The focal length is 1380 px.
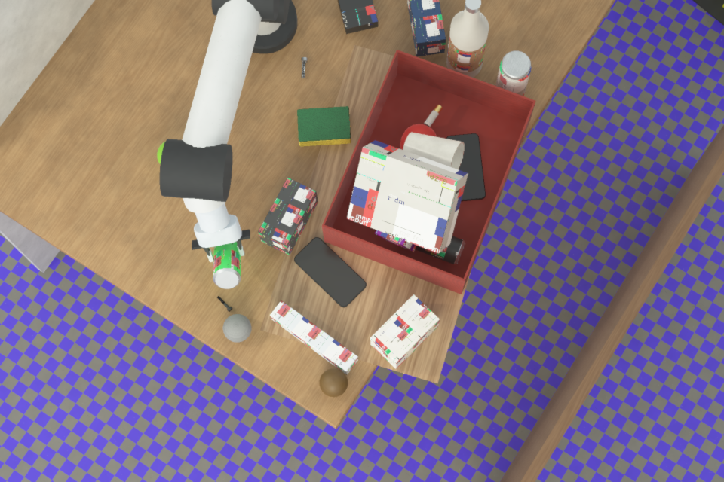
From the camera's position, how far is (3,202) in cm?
286.1

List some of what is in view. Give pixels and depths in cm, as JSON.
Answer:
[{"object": "cup", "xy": [436, 149], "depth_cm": 272.0}]

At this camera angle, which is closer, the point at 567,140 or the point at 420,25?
the point at 420,25

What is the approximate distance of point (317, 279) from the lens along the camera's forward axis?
2.800 m

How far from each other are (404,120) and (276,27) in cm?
33.2

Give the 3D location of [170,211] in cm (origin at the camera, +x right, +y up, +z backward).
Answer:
(-39.4, 6.1, -285.1)

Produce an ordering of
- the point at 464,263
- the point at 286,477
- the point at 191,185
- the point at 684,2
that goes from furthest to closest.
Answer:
the point at 684,2 > the point at 286,477 > the point at 464,263 > the point at 191,185

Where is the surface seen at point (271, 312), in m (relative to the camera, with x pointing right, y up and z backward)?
(-0.179, -0.143, -2.746)

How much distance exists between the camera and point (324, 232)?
9.027ft

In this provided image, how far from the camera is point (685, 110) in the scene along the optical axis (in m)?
3.703

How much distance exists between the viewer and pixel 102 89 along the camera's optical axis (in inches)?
115.04

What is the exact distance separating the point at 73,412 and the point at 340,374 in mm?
1083

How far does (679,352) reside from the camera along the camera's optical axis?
3.536m

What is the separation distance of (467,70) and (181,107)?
60.5 centimetres

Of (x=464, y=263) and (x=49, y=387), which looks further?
(x=49, y=387)

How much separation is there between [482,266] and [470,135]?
2.597 feet

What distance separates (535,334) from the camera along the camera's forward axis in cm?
355.4

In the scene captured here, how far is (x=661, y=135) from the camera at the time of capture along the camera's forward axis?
3.687 meters
